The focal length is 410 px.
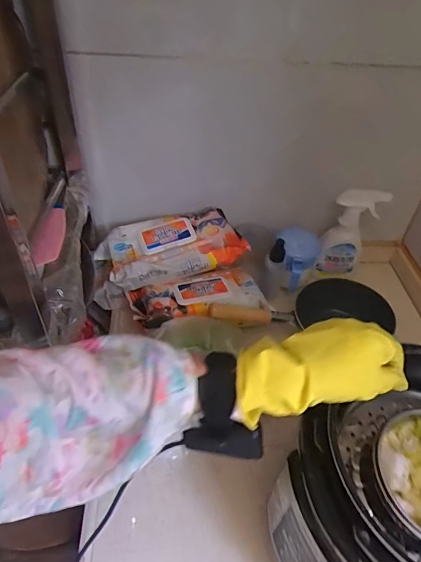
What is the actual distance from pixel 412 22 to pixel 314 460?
75.8 cm

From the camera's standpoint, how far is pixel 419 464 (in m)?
0.401

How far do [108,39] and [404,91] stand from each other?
0.472 metres

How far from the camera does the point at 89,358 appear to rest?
34.0 cm

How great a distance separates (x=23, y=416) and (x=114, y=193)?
919 millimetres

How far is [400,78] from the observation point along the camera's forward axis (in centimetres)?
65.4

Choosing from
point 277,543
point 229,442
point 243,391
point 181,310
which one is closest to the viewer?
point 243,391

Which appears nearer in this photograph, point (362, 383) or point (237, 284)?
point (362, 383)

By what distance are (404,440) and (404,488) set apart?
0.054 meters

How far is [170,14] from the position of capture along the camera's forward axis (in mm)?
727

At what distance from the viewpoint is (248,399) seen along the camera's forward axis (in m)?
0.330

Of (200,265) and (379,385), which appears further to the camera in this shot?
(200,265)

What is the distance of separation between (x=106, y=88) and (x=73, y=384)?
61.9cm

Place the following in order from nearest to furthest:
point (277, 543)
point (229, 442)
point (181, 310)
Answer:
1. point (229, 442)
2. point (277, 543)
3. point (181, 310)

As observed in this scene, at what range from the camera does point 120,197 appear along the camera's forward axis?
1161 mm

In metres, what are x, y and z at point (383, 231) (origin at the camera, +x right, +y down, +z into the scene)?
(0.370, -0.105, 0.874)

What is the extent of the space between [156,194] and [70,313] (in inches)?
27.57

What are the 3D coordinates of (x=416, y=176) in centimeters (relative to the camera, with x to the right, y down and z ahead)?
(39.3, -20.0, 78.1)

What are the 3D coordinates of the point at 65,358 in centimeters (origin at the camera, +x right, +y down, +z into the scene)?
(-11.8, 6.3, 33.3)

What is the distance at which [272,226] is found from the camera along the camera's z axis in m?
0.834

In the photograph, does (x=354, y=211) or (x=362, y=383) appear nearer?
(x=362, y=383)

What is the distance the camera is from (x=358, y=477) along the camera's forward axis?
16.42 inches

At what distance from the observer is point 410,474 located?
15.59 inches
